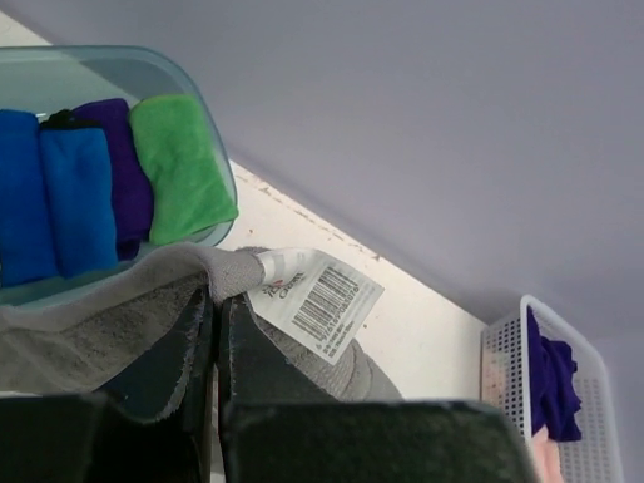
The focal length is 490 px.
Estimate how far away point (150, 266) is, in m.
0.142
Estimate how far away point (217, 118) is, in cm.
66.4
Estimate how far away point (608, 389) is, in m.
0.876
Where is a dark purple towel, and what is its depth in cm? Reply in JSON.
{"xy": [133, 196], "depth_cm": 49.7}
